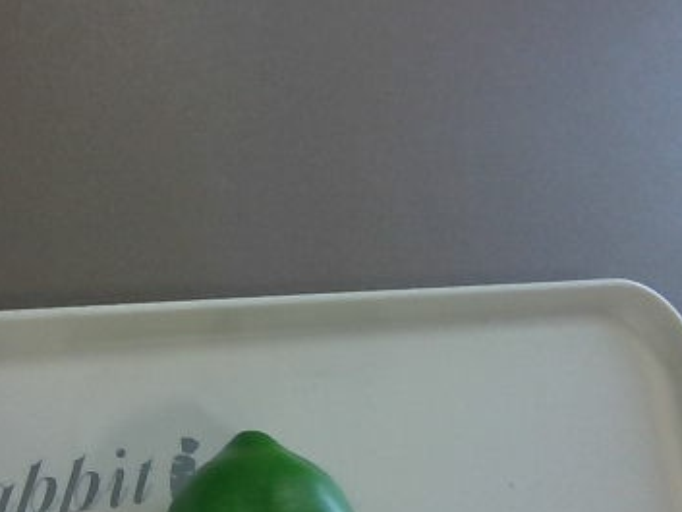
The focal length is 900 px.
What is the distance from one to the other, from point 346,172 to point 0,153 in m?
0.11

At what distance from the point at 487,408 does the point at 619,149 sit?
0.415ft

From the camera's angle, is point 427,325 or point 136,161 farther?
point 427,325

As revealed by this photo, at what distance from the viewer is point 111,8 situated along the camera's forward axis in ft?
0.91

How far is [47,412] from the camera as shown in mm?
237

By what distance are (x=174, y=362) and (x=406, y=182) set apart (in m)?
0.11

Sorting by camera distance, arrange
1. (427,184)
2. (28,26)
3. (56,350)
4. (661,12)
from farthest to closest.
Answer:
(661,12), (427,184), (28,26), (56,350)

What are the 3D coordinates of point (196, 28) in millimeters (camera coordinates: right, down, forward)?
(-47, -74, 289)

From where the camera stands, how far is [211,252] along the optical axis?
27.3 centimetres

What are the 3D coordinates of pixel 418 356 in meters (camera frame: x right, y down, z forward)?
(0.025, 0.033, 0.296)

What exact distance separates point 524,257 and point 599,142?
0.215 ft

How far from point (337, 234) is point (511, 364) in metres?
0.07

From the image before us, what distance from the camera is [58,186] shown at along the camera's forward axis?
10.06 inches

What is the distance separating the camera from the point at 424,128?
0.32 metres

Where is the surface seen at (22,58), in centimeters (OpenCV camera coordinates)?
(-9.4, -5.8, 25.9)

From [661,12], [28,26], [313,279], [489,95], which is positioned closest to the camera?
[28,26]

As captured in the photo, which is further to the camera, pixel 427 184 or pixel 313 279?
pixel 427 184

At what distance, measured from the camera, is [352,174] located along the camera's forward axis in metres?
0.30

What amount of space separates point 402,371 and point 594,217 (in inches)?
4.27

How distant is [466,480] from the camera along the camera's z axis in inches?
11.51

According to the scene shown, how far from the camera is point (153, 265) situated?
10.35 inches

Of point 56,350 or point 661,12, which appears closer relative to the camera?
point 56,350

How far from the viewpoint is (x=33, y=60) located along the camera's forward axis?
0.26 meters
